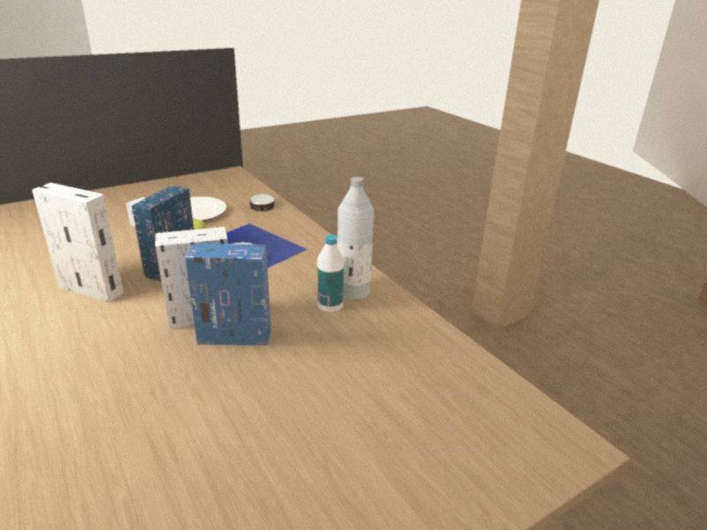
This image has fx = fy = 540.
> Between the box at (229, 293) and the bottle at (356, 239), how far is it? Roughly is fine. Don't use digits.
one foot
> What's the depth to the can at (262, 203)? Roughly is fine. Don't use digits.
six feet
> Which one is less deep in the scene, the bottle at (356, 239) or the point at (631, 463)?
the bottle at (356, 239)
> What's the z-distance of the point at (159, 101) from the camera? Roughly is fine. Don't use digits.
seven feet
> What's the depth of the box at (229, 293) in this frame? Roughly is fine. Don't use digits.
four feet
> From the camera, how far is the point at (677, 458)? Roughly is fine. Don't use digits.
seven feet
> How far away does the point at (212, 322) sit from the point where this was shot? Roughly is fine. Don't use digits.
four feet
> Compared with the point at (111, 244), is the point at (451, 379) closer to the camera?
yes
